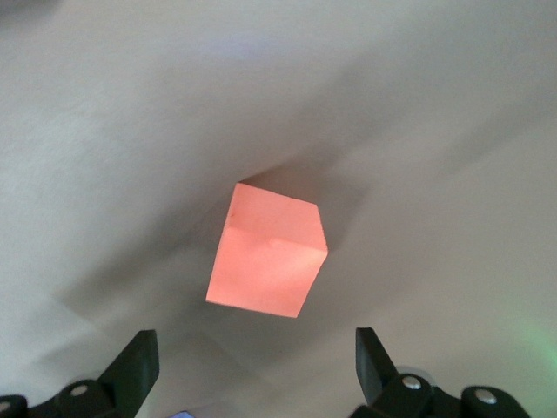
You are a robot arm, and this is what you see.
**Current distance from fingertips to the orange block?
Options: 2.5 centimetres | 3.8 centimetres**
3.8 centimetres

